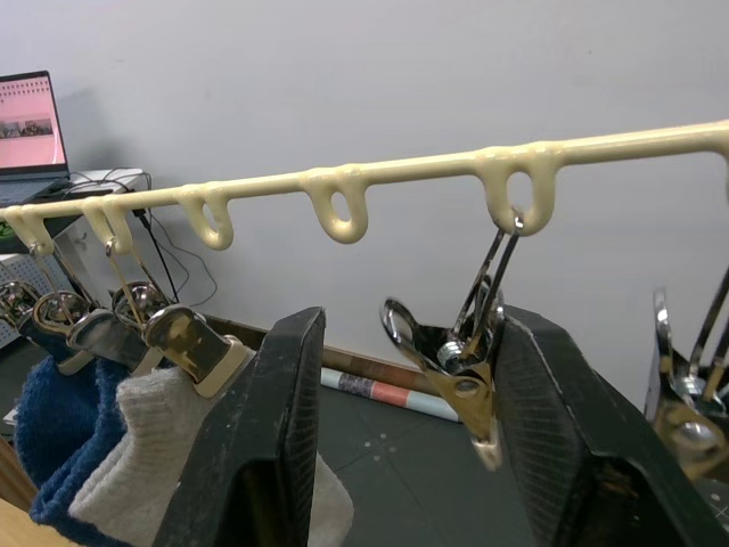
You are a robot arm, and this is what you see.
<question>In this picture, how far from the camera is pixel (604, 143)? A rough figure will do.</question>
<answer>0.07 m</answer>
<question>How much distance lies between the laptop screen at (31, 124) and pixel (646, 152), point to point? A rough figure will do.</question>
<answer>1.26 m</answer>
<question>please estimate depth for pixel (550, 162)
A rough figure will do.</question>
<answer>0.08 m</answer>
<question>How far is it from pixel (550, 162) over to pixel (216, 195)? A rough figure will do.</question>
<answer>0.07 m</answer>
<question>What distance is there between pixel (358, 219) and pixel (619, 65)? A rough figure will do.</question>
<answer>0.71 m</answer>
<question>Identify the one closer to the camera: pixel (358, 219) or the laptop screen at (31, 124).</question>
<answer>pixel (358, 219)</answer>
<question>Depth to pixel (619, 65), please. A rough figure will do.</question>
<answer>0.63 m</answer>
<question>Compute the depth of pixel (646, 152) in camera coordinates. A rough figure will do.</question>
<answer>0.07 m</answer>
